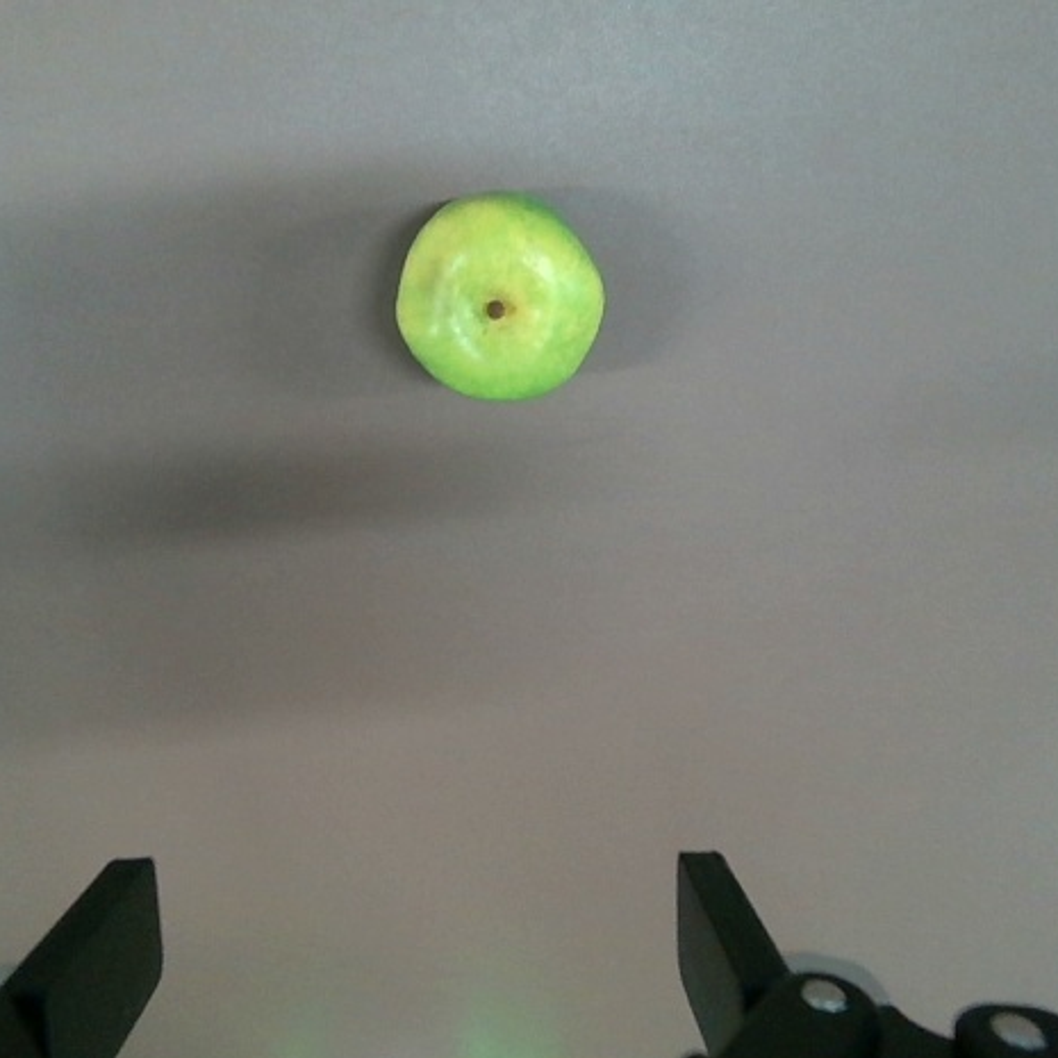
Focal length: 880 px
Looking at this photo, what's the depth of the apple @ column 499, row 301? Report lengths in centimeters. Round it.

33

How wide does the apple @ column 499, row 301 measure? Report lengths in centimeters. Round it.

8

